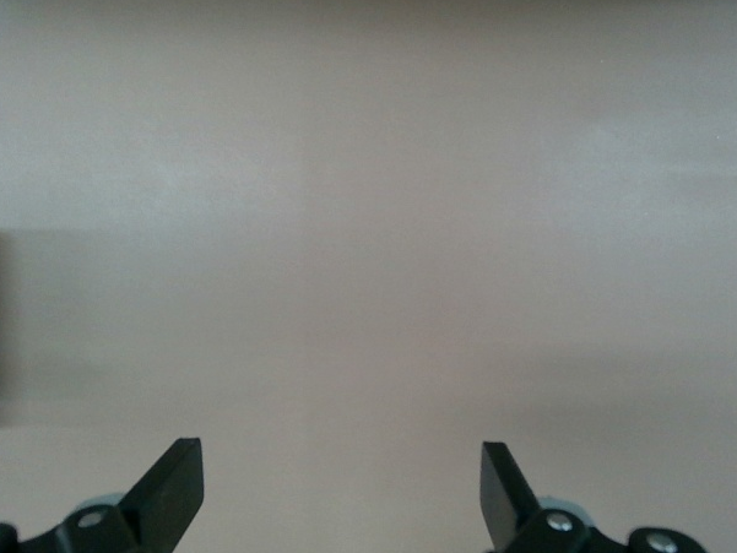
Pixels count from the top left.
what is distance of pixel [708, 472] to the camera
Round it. The depth is 59 centimeters.
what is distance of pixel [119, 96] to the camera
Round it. The depth is 58 centimeters.
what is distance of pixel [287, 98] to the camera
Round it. The depth is 57 centimeters.
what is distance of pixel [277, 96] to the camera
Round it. The depth is 57 centimeters.
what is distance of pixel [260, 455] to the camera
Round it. The depth is 60 centimeters.
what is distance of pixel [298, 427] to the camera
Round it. The depth is 60 centimeters.
